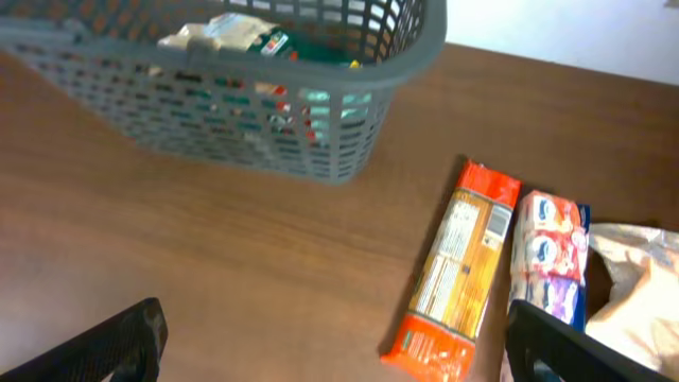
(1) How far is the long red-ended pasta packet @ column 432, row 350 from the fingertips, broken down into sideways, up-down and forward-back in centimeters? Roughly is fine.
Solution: Right 11 cm, down 26 cm and forward 21 cm
